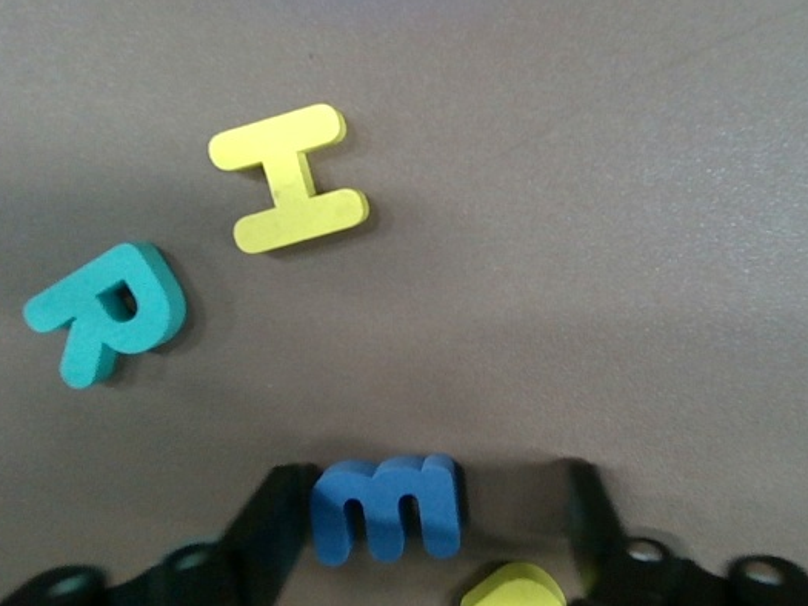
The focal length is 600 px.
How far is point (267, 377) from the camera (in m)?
0.151
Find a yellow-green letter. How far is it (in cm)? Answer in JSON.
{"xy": [514, 603], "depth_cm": 14.7}
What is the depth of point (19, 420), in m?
0.154
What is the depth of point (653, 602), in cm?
9.5
